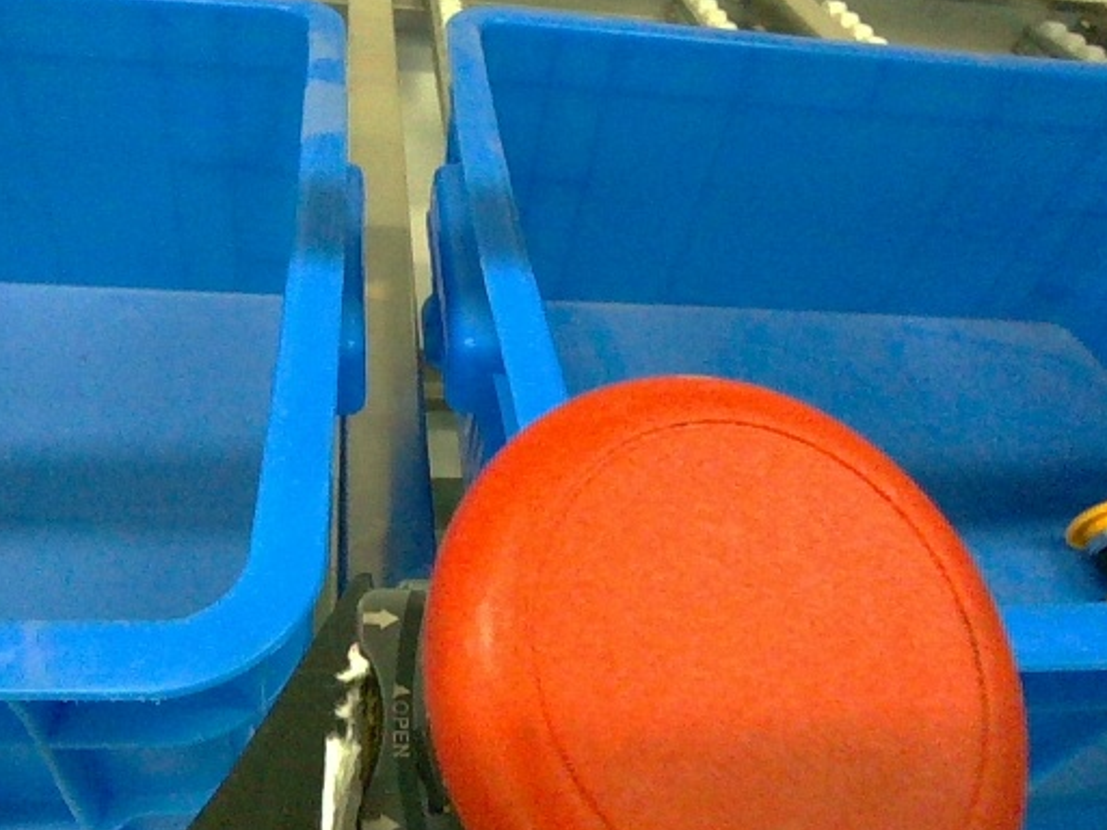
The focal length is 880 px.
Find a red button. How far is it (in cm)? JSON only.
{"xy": [723, 662], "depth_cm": 5.3}
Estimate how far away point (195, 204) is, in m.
0.425
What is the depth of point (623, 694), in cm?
6.4
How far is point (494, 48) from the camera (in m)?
0.388
